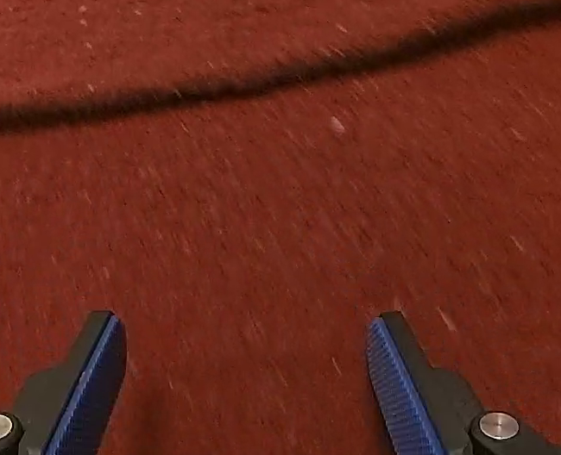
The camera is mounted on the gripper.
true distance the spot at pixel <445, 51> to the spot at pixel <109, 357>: 0.148 m
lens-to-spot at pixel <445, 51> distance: 0.176 m
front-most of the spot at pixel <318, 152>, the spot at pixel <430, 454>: the spot at pixel <430, 454>
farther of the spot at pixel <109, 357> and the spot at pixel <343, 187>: the spot at pixel <343, 187>
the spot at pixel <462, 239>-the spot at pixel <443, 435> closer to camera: the spot at pixel <443, 435>
